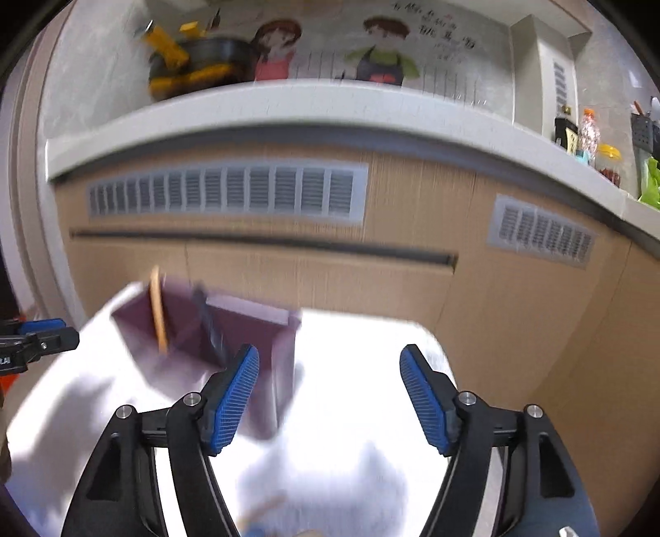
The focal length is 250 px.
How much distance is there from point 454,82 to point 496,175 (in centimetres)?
67.6

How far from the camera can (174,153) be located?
0.309 meters

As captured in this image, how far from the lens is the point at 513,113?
616 millimetres

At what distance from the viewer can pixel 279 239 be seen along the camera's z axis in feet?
1.220

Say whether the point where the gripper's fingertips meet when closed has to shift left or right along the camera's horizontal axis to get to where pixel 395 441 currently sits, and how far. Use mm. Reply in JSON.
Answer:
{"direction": "right", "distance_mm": 67}

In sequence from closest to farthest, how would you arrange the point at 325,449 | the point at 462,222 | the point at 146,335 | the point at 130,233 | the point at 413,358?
1. the point at 413,358
2. the point at 325,449
3. the point at 146,335
4. the point at 462,222
5. the point at 130,233

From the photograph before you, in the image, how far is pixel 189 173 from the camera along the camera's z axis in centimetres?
32.3

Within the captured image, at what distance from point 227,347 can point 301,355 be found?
110 mm

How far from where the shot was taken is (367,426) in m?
0.232

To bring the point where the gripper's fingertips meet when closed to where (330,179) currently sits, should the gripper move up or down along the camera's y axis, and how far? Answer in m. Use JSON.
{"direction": "up", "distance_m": 0.169}

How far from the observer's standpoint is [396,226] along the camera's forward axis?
339mm

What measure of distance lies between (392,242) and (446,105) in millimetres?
206

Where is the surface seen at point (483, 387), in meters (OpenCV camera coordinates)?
(0.368, 0.254, 0.484)

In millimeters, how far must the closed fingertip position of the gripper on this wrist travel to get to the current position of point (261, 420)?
112

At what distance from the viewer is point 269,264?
385mm

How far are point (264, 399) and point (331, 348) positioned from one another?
0.174 meters

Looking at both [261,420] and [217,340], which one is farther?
[217,340]

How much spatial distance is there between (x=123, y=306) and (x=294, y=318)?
18.7cm

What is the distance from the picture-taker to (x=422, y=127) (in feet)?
0.823

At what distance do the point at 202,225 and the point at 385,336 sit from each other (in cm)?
33.0

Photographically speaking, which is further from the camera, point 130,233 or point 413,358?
point 130,233

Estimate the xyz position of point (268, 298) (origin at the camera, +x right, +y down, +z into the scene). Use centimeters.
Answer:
(-9.8, 2.9, 41.2)

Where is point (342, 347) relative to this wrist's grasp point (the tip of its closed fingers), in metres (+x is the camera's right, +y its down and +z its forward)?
(0.018, 0.055, 0.210)

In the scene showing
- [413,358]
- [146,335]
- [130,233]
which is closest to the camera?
[413,358]

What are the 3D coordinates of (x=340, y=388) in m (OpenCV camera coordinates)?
(0.014, 0.125, 0.278)

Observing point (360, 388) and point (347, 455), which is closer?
point (347, 455)

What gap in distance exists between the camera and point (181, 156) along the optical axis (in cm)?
31.1
